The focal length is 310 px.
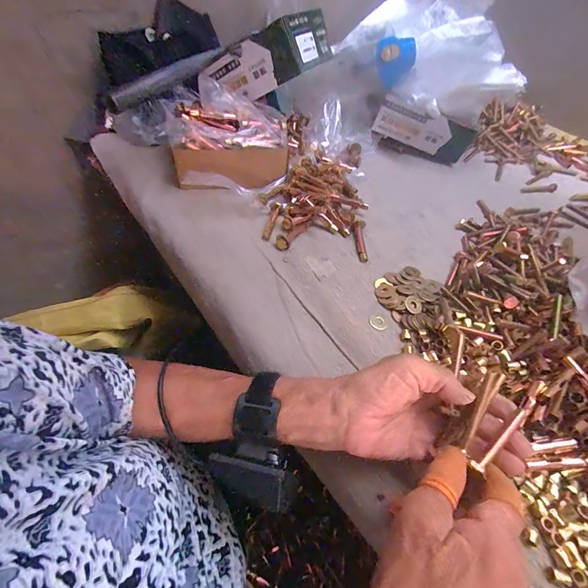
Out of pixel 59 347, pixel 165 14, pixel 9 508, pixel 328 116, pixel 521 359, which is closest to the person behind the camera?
pixel 9 508

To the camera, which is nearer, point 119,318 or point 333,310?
point 333,310

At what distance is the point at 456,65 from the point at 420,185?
169mm

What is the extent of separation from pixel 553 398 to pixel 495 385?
0.086 meters

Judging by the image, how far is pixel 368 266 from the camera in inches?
15.61

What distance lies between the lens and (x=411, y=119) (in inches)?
20.08

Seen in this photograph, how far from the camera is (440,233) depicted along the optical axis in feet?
1.486

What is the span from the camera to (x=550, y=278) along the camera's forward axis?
362mm

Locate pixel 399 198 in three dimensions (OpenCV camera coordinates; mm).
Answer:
(169, -153, 500)

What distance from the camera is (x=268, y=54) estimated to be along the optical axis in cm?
40.1

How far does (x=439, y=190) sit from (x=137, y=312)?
1.742 feet

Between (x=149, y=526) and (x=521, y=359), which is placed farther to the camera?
(x=521, y=359)

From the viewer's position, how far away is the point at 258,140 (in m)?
0.411

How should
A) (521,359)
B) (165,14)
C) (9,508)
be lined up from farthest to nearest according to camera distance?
1. (165,14)
2. (521,359)
3. (9,508)

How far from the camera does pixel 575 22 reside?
2.192 feet

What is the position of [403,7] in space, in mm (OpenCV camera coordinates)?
(172, -450, 491)

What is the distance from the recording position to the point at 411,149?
561mm

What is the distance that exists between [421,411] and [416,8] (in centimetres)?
59.7

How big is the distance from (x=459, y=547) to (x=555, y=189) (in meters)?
0.590

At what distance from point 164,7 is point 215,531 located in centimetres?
54.7

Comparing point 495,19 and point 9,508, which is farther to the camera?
point 495,19

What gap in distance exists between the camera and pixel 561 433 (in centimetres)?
26.3

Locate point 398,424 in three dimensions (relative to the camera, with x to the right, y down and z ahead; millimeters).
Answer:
(79, 99, 236)
